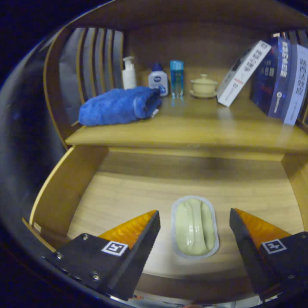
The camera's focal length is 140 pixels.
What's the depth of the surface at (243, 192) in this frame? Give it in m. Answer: 0.234m
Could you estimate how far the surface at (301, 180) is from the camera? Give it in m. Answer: 0.166m
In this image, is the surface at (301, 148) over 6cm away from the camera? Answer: yes
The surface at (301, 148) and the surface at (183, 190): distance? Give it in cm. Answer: 25.4cm
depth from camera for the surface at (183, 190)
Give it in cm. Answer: 27.4cm
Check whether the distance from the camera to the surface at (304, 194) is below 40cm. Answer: yes
